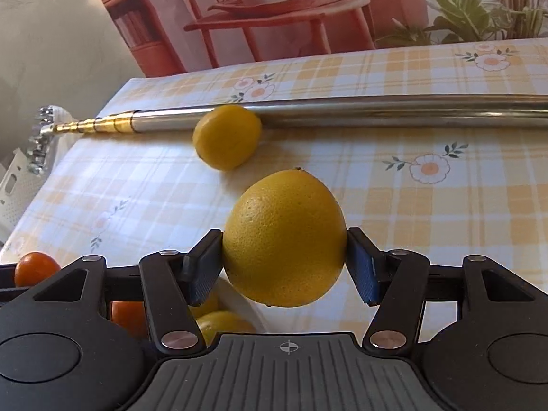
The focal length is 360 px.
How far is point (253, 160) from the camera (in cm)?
32.7
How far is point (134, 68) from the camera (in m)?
1.227
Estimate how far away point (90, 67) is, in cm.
116.1
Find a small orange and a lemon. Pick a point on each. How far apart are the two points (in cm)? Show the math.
Small orange: at (33, 268), depth: about 17.0 cm
Lemon: at (283, 240), depth: about 11.4 cm
Difference across the image: about 16.1 cm
Depth difference = 17.0 - 11.4 = 5.6 cm
Distance = sqrt(difference across the image^2 + depth difference^2) = sqrt(16.1^2 + 5.6^2) = 17.0 cm
